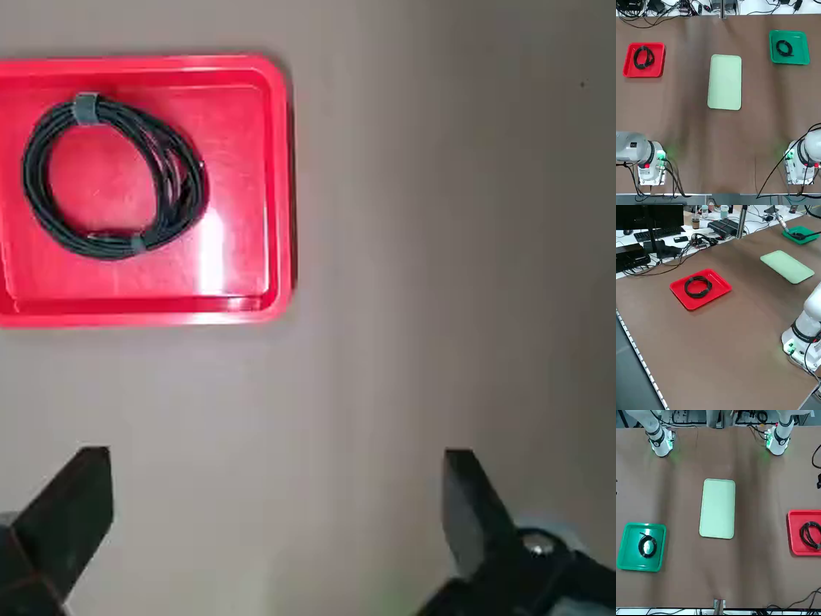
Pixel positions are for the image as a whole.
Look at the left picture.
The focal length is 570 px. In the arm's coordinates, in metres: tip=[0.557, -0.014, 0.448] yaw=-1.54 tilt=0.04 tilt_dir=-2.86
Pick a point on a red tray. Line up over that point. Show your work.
Red tray: at (250, 193)
Going straight down, the gripper lands at: (307, 252)
Error right in the picture ≈ -0.058 m
Error up in the picture ≈ 0.063 m
Picture right, in the arm's axes = (cos(yaw), sin(yaw)) = (cos(-1.54), sin(-1.54)) = (0.031, -1.000)
Picture up, in the arm's axes = (-sin(yaw), cos(yaw)) = (1.000, 0.031)
Move = error right · picture right + error up · picture up = -0.058 · (0.031, -1.000) + 0.063 · (1.000, 0.031) = (0.061, 0.060) m
New position = tip + move = (0.557, -0.014) + (0.061, 0.060) = (0.618, 0.046) m
Distance to move = √(0.061² + 0.060²) = 0.086 m
Lined up already (within 0.02 m)? 0.086 ≥ 0.02, so no
